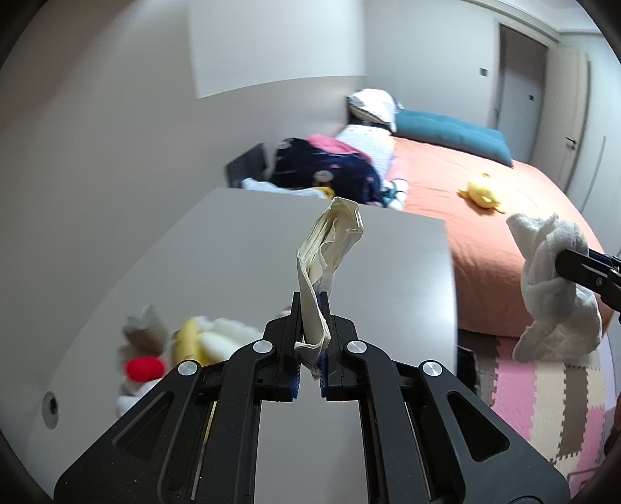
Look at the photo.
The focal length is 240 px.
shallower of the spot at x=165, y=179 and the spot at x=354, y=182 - The spot at x=165, y=179.
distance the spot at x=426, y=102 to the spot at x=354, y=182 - 2.56m.
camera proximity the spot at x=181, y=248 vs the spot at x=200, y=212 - The spot at x=181, y=248.
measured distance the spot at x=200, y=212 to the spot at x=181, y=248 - 0.11m.
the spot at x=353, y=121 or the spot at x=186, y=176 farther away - The spot at x=353, y=121.
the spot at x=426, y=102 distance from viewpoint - 2.21m.
